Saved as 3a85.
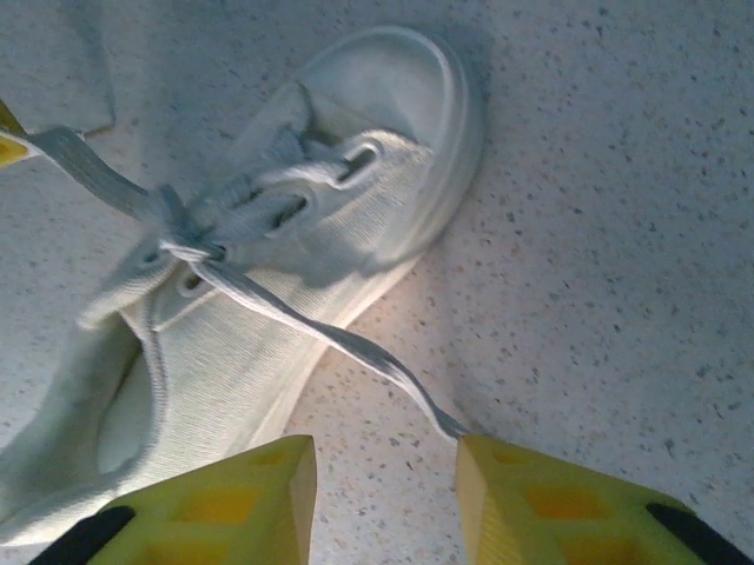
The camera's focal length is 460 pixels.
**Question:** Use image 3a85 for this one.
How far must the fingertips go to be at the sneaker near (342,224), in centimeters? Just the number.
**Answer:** 9.7

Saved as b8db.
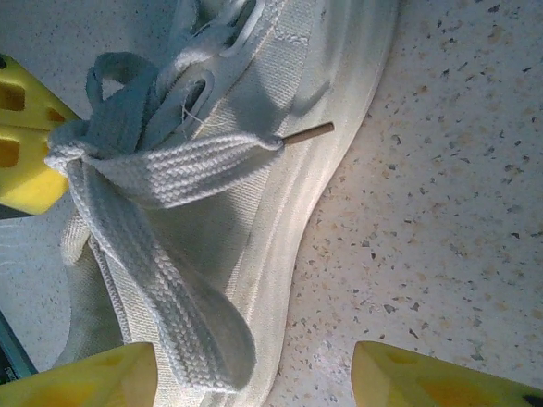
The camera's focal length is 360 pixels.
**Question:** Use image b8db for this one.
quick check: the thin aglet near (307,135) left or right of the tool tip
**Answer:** right

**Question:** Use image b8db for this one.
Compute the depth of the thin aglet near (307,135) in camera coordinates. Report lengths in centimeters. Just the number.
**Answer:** 12.1

